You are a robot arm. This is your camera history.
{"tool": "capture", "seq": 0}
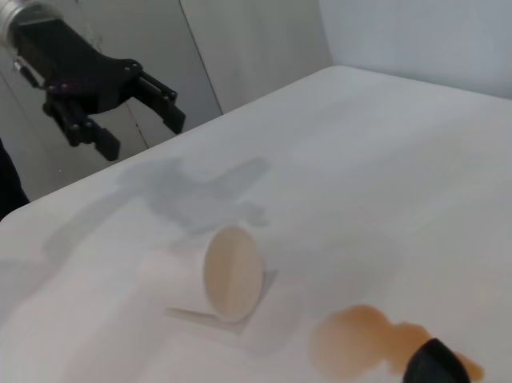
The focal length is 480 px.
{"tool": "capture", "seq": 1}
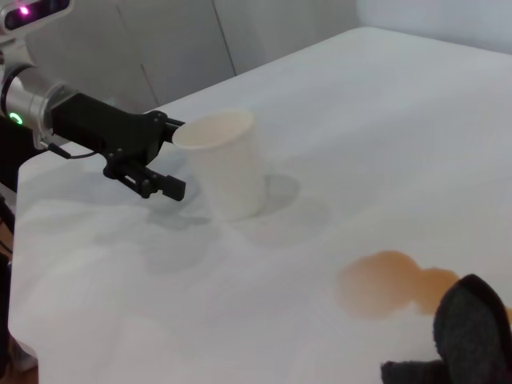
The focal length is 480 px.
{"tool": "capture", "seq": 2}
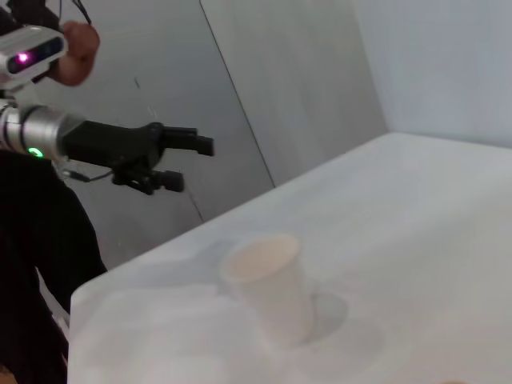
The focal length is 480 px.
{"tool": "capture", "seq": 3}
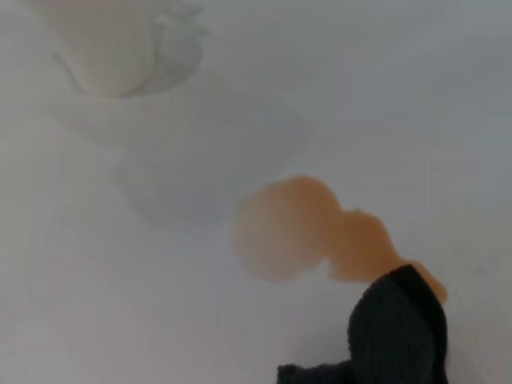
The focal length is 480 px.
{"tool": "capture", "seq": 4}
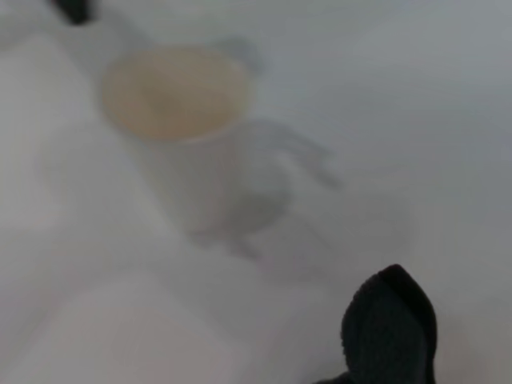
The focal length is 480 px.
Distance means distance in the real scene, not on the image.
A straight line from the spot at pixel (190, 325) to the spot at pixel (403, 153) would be eighteen centimetres long.
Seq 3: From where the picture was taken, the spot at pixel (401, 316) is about eighteen centimetres away.
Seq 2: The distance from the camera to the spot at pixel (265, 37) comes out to one hundred forty-one centimetres.
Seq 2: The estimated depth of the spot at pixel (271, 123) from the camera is one hundred sixty-four centimetres.
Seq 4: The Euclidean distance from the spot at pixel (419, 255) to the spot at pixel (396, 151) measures eight centimetres.
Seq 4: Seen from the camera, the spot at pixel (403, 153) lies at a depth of thirty-three centimetres.
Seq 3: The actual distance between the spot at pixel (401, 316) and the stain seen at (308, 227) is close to eight centimetres.
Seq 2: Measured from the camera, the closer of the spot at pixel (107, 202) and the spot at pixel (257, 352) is the spot at pixel (257, 352).
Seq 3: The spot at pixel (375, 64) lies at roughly thirty-three centimetres from the camera.
